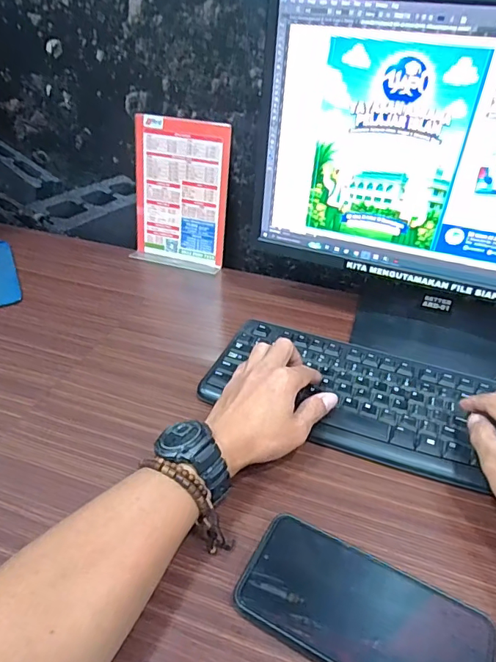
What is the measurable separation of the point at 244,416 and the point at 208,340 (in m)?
0.21

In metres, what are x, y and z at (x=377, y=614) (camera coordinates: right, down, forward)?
(0.086, 0.188, 0.304)

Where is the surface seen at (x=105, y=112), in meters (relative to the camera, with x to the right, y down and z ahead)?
(-0.218, -0.333, 0.701)

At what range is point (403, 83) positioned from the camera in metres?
0.47

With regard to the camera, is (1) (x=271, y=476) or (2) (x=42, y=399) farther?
(2) (x=42, y=399)

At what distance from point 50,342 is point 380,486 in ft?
1.32

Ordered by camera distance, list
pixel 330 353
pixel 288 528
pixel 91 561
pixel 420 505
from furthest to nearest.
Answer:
1. pixel 330 353
2. pixel 420 505
3. pixel 288 528
4. pixel 91 561

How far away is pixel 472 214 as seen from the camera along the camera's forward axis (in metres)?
0.50

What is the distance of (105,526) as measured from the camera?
11.43 inches

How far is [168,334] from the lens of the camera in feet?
1.93

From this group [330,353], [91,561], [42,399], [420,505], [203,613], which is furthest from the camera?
[330,353]

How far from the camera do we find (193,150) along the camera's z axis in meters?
0.68

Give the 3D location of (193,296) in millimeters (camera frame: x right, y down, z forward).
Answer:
(-80, -50, 675)

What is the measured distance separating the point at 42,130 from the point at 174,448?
2.102 ft

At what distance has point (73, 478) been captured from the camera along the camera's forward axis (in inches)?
15.82

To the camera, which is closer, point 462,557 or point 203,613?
point 203,613

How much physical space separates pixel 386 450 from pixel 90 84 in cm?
65.7

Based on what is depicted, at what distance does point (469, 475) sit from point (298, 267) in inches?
16.60

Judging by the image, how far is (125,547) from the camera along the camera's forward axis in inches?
11.21

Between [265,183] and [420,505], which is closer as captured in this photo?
[420,505]

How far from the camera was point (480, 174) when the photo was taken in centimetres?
48.2

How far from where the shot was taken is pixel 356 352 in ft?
1.75

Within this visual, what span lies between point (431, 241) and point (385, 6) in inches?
9.48
